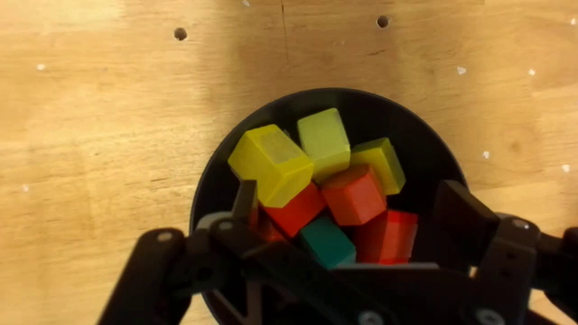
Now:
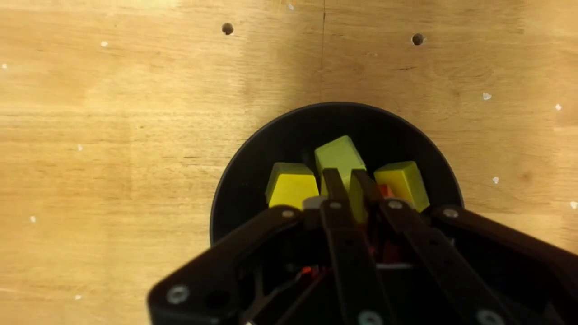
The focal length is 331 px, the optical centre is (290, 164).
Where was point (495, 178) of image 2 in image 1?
[485, 153]
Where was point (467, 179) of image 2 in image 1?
[457, 158]
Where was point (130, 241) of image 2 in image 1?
[100, 287]
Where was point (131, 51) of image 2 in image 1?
[74, 71]
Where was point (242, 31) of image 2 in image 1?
[197, 34]
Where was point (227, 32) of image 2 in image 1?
[181, 37]
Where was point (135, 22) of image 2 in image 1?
[75, 39]
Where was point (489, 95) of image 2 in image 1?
[464, 69]
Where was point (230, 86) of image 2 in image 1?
[192, 95]
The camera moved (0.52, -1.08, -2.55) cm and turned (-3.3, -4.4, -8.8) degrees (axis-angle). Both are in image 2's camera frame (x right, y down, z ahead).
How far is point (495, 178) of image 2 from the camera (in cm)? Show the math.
Same point in image 1: (485, 153)
Lens distortion: small
Without the rotation = (485, 153) rotated by (3.3, 4.4, 8.8) degrees = (522, 166)
Shift in x = 522 - 495 = 27 px
Pixels from centre = 522 - 290 = 232 px
Depth = (focal length * move right - pixels from centre * move ahead) / shift = (331 * 0.52 - 232 * (-2.55)) / 27 = (172.12 - (-591.6)) / 27 = 763.72 / 27 = 28.3 cm
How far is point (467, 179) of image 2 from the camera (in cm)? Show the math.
Same point in image 1: (457, 158)
Lens distortion: small
Without the rotation = (457, 158) rotated by (3.3, 4.4, 8.8) degrees = (491, 167)
Shift in x = 491 - 467 = 24 px
Pixels from centre = 491 - 290 = 201 px
Depth = (focal length * move right - pixels from centre * move ahead) / shift = (331 * 0.52 - 201 * (-2.55)) / 24 = (172.12 - (-512.55)) / 24 = 684.67 / 24 = 28.5 cm
